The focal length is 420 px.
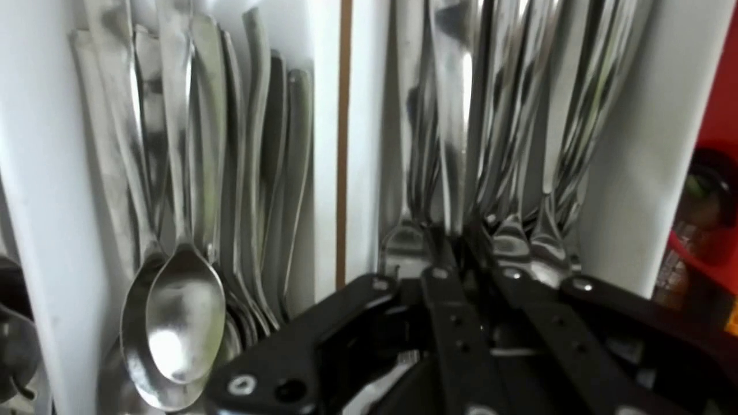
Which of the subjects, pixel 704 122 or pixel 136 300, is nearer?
pixel 704 122

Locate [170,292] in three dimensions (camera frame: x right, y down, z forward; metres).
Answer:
(-0.089, 0.038, 0.189)

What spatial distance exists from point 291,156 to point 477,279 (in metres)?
0.097

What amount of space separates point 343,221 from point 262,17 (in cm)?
9.3

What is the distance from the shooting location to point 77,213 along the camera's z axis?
7.42 inches

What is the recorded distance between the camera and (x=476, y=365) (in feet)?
0.267

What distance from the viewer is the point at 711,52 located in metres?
0.144

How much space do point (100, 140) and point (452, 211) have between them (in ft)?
0.508

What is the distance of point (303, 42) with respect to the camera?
179mm

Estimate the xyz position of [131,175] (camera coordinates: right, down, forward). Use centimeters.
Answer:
(-10.4, -1.4, 18.4)

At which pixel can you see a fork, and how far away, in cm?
(455, 127), 17.1 cm

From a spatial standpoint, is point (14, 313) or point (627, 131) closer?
point (627, 131)

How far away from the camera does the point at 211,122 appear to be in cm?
18.2

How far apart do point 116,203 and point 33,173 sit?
0.032 meters

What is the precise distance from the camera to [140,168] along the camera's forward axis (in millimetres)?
184

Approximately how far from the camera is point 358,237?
0.166 m

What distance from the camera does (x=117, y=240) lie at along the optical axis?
0.197 m
